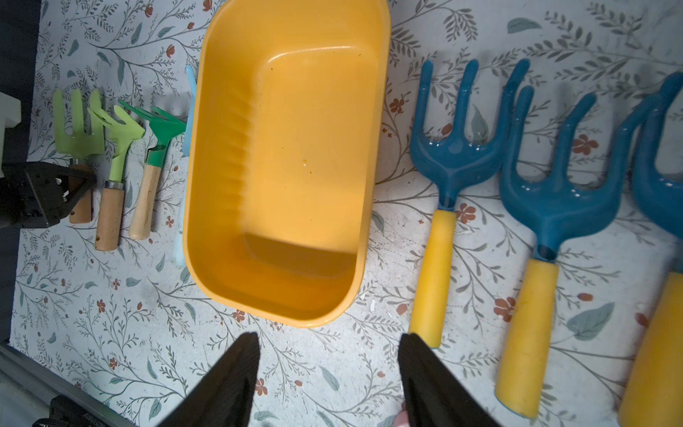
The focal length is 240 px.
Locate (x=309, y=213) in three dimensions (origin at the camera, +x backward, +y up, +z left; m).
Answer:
(-0.248, -0.003, 0.024)

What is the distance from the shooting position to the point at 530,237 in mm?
189

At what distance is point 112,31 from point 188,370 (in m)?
0.471

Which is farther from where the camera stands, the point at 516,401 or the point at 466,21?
the point at 466,21

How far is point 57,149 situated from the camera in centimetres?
40.1

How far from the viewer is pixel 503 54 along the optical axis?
19.8 cm

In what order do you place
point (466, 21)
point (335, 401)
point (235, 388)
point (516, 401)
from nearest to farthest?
point (235, 388)
point (516, 401)
point (466, 21)
point (335, 401)

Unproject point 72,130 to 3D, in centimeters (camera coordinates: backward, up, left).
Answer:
(-39.3, 12.3, 42.6)

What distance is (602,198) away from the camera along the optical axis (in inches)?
6.65

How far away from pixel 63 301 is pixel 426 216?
56.4 cm

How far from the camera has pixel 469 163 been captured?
195 millimetres

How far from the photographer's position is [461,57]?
0.208 m

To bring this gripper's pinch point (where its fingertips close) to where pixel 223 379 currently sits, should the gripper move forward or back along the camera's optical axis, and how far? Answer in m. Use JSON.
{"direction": "back", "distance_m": 0.026}

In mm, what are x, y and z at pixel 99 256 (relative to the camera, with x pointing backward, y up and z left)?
(-360, -66, 350)

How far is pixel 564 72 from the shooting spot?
0.184m

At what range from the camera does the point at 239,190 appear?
265 mm

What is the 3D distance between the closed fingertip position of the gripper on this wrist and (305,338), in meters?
0.173

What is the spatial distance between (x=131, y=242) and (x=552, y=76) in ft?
1.641

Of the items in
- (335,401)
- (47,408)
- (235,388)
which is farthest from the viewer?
(47,408)

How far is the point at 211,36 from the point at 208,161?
0.104 m

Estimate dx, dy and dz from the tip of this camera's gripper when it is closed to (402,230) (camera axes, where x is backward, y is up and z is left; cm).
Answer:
(-12.5, 3.4, -6.4)

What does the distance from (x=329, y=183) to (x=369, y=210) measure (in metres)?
0.087

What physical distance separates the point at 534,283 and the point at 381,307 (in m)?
0.118

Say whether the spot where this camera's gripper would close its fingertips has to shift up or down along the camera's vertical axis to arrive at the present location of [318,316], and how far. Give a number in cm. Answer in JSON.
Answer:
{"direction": "down", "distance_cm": 2.2}

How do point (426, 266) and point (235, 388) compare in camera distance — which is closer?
point (235, 388)

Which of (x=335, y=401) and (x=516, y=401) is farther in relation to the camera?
(x=335, y=401)

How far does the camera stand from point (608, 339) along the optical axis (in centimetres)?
17.2
